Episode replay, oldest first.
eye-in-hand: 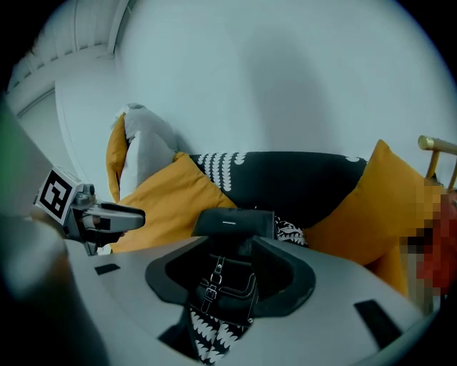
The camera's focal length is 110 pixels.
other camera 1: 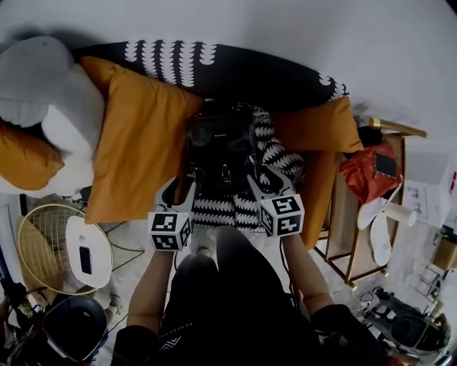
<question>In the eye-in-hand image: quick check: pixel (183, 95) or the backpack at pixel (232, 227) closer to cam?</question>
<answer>the backpack at pixel (232, 227)</answer>
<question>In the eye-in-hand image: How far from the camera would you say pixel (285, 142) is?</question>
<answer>~0.329 meters</answer>
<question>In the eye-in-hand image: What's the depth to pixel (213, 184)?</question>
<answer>~0.481 meters</answer>
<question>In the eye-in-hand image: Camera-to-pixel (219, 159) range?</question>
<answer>~0.495 meters</answer>
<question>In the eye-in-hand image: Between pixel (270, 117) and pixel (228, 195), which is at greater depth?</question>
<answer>pixel (228, 195)</answer>
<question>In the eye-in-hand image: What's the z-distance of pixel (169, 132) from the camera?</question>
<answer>~0.544 meters</answer>
